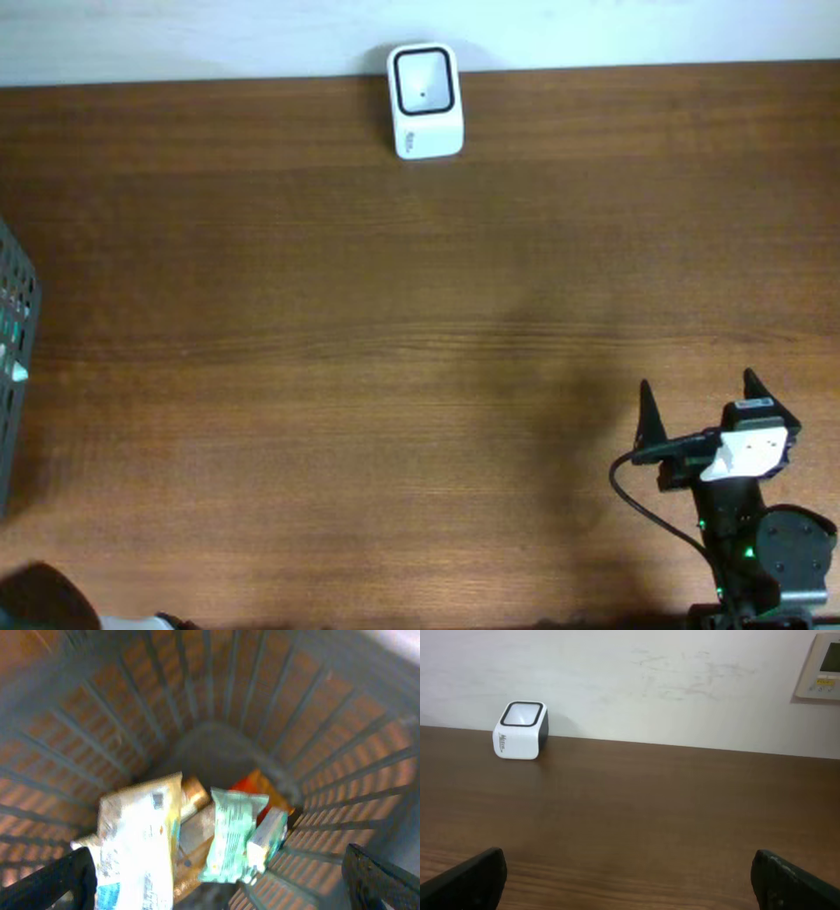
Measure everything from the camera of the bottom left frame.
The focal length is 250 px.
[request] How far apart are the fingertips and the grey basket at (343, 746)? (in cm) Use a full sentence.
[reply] The distance from the fingertips to the grey basket at (343, 746) is 23.6 cm.
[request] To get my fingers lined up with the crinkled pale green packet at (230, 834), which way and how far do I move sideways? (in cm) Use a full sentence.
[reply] The left-right offset of the crinkled pale green packet at (230, 834) with respect to the end effector is 1.4 cm to the right.
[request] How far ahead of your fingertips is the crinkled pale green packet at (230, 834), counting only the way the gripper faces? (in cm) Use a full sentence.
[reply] To be level with the crinkled pale green packet at (230, 834), the gripper must still advance 18.6 cm.
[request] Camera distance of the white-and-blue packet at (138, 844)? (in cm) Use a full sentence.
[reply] Along the camera's viewing axis, the white-and-blue packet at (138, 844) is 32.4 cm out.
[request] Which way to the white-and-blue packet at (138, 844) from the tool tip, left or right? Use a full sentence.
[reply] To grasp the white-and-blue packet at (138, 844), the jaws have to slide left.
